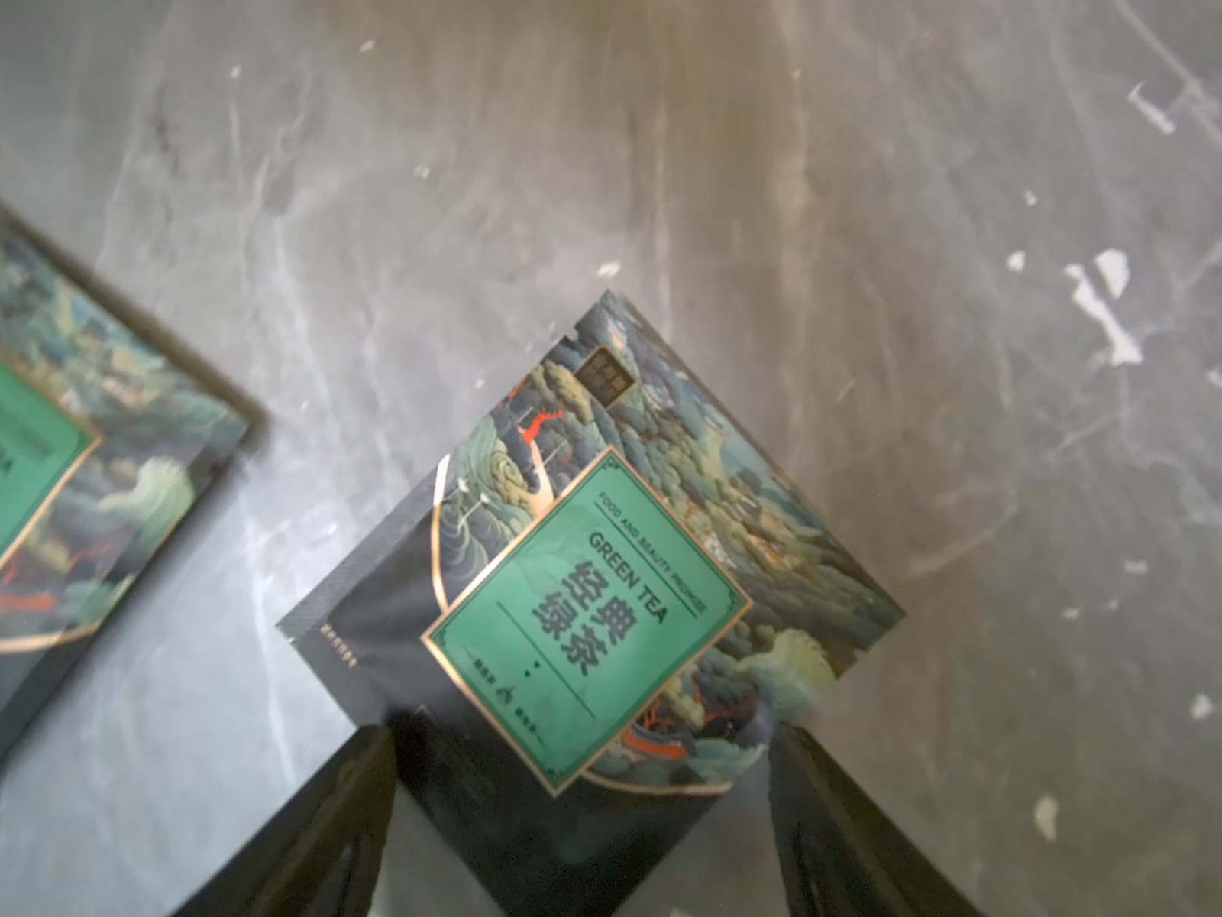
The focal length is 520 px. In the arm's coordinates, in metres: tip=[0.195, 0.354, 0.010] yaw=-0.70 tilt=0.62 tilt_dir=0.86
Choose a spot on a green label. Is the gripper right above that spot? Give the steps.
Green label: at (596, 606)
Where the gripper would land: (577, 746)
Gap right in the picture ≈ 0.003 m
Gap up in the picture ≈ 0.024 m
Picture right, in the arm's axes = (cos(yaw), sin(yaw)) = (cos(-0.70), sin(-0.70)) = (0.765, -0.644)
Picture up, in the arm's axes = (-sin(yaw), cos(yaw)) = (0.644, 0.765)
Move = gap right * picture right + gap up * picture up = 0.003 * (0.765, -0.644) + 0.024 * (0.644, 0.765) = (0.018, 0.016) m
New position = tip + move = (0.195, 0.354) + (0.018, 0.016) = (0.213, 0.370) m
Length of the move = sqrt(0.018^2 + 0.016^2) = 0.024 m
Lined up (within 0.02 m)? 0.024 >= 0.02, so no
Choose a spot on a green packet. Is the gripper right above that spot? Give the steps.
Green packet: at (27, 447)
Where the gripper would land: (577, 746)
Gap right in the picture ≈ -0.109 m
Gap up in the picture ≈ 0.052 m
Picture right, in the arm's axes = (cos(yaw), sin(yaw)) = (cos(-0.70), sin(-0.70)) = (0.765, -0.644)
Picture up, in the arm's axes = (-sin(yaw), cos(yaw)) = (0.644, 0.765)
Move = gap right * picture right + gap up * picture up = -0.109 * (0.765, -0.644) + 0.052 * (0.644, 0.765) = (-0.050, 0.110) m
New position = tip + move = (0.195, 0.354) + (-0.050, 0.110) = (0.145, 0.464) m
Length of the move = sqrt((-0.050)^2 + 0.110^2) = 0.121 m
Lined up (within 0.02 m)? 0.121 >= 0.02, so no
